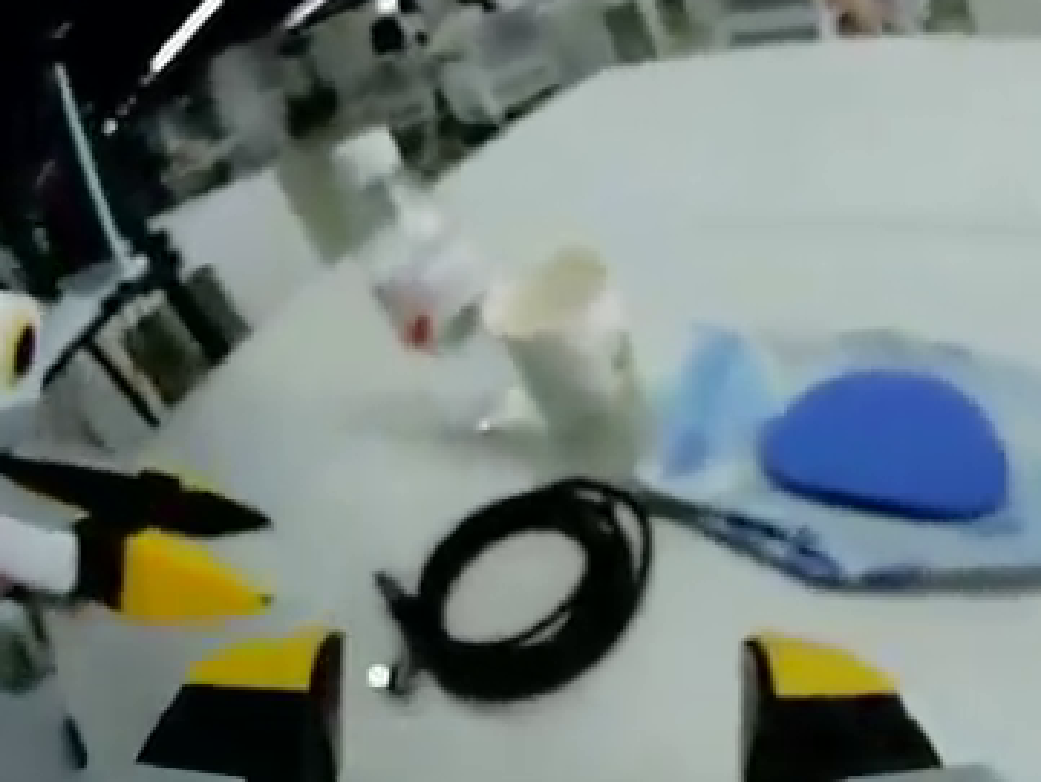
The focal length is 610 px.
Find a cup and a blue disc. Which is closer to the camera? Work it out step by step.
Cup: pixel (555, 359), depth ≈ 27.4 cm
Blue disc: pixel (878, 440), depth ≈ 22.6 cm
Compare the depths: 22.6 < 27.4
Closer to the camera: blue disc
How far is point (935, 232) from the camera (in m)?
0.334
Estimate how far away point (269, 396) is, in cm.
50.7
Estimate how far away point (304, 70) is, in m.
4.449
